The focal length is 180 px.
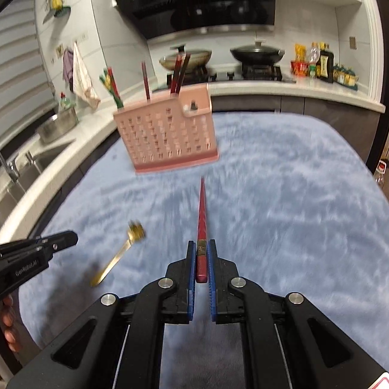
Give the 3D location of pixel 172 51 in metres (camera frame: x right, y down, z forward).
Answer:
(-0.180, -1.075, 1.082)

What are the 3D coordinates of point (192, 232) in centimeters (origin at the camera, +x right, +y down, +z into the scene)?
(-0.3, 5.2, 25.1)

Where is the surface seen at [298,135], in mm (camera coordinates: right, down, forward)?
(250, -146, 383)

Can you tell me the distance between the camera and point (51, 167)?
1.519ft

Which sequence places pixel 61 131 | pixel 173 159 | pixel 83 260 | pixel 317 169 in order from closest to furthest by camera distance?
pixel 83 260, pixel 317 169, pixel 173 159, pixel 61 131

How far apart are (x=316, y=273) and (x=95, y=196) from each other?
0.41 metres

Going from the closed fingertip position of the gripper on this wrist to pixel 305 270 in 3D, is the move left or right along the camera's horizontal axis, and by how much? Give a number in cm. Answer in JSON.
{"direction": "right", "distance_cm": 12.0}

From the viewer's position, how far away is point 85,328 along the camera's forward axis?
0.04 m

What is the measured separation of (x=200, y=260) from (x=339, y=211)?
22.9cm

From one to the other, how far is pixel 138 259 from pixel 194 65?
1038 mm

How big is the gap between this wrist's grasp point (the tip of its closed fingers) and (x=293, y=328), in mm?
87

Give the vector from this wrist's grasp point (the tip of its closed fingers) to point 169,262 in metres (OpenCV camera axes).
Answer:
(-0.039, 0.044, 0.096)

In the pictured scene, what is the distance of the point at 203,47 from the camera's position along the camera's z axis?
1.03 m

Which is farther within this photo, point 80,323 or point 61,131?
point 61,131

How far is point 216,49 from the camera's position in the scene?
102.5 centimetres

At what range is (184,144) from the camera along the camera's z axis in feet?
1.14

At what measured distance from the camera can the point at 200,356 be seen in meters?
0.13

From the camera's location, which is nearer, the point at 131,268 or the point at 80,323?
the point at 80,323

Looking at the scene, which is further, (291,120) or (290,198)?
(291,120)

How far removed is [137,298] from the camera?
0.07m

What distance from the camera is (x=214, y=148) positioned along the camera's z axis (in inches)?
14.09

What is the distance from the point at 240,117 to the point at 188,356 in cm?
58.1

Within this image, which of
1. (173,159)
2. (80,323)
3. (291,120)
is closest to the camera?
(80,323)

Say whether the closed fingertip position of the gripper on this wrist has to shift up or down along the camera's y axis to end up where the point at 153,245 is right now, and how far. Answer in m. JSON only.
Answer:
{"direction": "down", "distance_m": 0.029}

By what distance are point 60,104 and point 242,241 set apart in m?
1.30

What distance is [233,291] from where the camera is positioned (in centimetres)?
7.0
